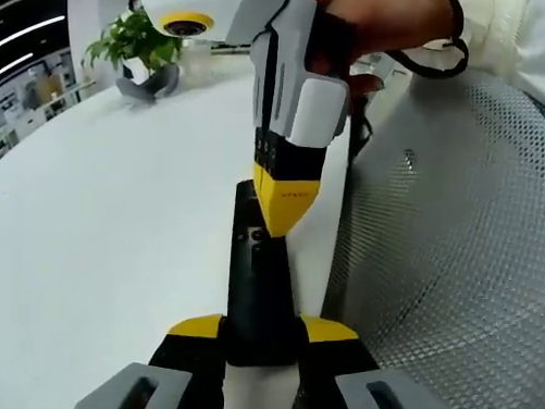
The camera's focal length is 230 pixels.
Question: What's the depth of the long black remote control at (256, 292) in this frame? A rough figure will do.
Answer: I'd say 0.12 metres.

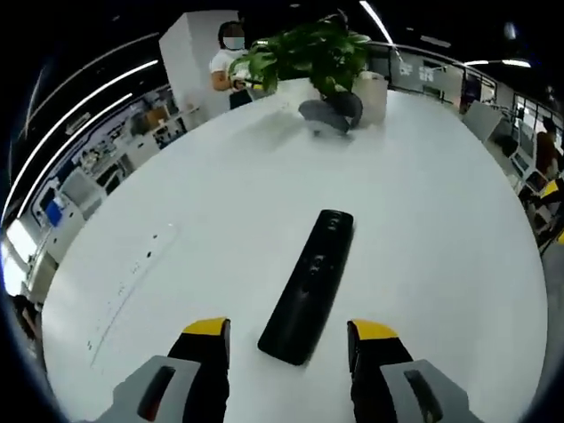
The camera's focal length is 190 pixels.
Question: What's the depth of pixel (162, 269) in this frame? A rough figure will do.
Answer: I'd say 0.20 metres.

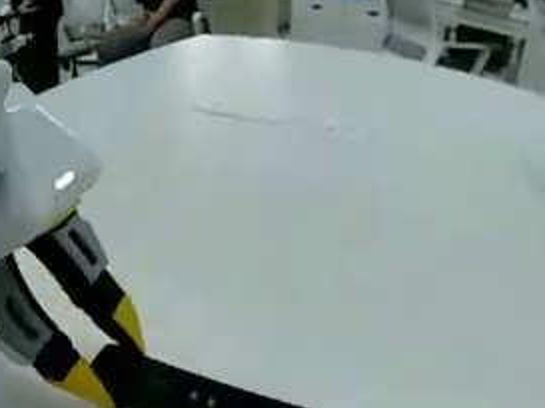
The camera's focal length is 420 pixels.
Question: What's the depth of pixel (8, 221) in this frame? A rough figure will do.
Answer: I'd say 0.14 metres.

